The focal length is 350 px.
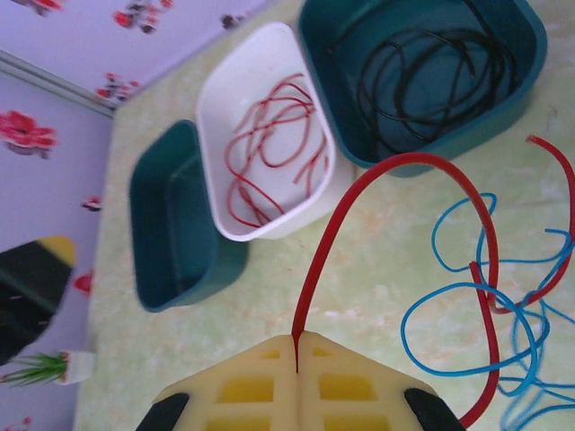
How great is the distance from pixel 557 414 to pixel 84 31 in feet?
2.66

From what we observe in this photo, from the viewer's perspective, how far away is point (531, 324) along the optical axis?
0.26 meters

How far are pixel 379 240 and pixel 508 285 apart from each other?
4.48 inches

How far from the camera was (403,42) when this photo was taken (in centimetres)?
36.5

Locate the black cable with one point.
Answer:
(395,85)

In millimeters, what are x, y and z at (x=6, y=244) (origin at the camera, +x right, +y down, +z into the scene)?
(-524, 53, 640)

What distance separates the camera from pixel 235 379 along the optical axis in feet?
0.23

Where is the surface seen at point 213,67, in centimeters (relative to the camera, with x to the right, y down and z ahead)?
(-12.7, -24.6, 57.7)

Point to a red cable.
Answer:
[410, 159]

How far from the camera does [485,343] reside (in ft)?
0.89

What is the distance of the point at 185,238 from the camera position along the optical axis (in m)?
0.52

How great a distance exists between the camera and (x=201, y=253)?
49.1cm

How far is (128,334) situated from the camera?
22.27 inches

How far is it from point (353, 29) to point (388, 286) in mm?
297

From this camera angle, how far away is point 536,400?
0.803ft

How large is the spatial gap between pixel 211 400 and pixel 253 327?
364 mm

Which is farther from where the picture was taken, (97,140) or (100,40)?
(97,140)

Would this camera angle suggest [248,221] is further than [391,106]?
Yes

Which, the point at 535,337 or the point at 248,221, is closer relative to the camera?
the point at 535,337
